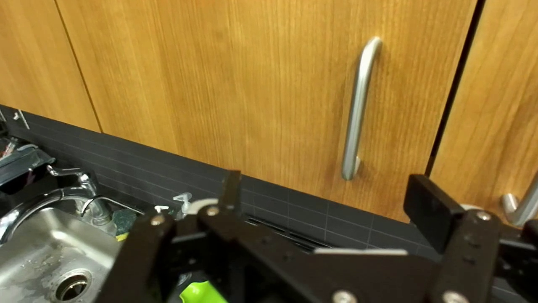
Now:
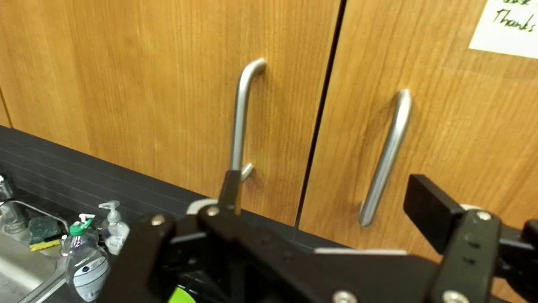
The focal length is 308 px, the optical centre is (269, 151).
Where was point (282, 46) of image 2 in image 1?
[406, 18]
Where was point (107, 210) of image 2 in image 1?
[181, 202]
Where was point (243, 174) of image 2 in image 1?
[349, 168]
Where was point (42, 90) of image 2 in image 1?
[129, 94]
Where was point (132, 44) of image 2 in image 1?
[221, 38]
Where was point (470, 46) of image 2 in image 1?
out of view
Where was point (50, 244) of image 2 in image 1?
hidden
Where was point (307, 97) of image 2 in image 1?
[436, 76]
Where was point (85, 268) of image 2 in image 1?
hidden
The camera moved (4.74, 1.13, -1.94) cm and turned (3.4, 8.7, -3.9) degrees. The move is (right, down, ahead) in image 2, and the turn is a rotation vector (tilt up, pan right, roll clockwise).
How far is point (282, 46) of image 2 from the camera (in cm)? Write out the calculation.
Match in image 1: (406, 18)
Lens distortion: small
Without the rotation = (406, 18) rotated by (-3.4, -8.7, 3.9) degrees = (358, 53)
Disparity in x = 358 − 282 = 76 px
Pixels from centre = 358 − 269 = 89 px
Depth = (focal length × move right − pixels from centre × move ahead) ÷ disparity = (308 × 4.74 − 89 × (-1.94)) ÷ 76 = (1459.92 − (-172.66)) ÷ 76 = 1632.58 ÷ 76 = 21.5 cm
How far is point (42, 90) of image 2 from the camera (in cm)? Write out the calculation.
Match in image 1: (129, 94)
Lens distortion: small
Without the rotation = (129, 94) rotated by (-3.4, -8.7, 3.9) degrees = (74, 97)
Disparity in x = 74 − 42 = 32 px
Pixels from centre = 74 − 269 = -195 px
Depth = (focal length × move right − pixels from centre × move ahead) ÷ disparity = (308 × 4.74 − (-195) × (-1.94)) ÷ 32 = (1459.92 − 378.3) ÷ 32 = 1081.62 ÷ 32 = 33.8 cm
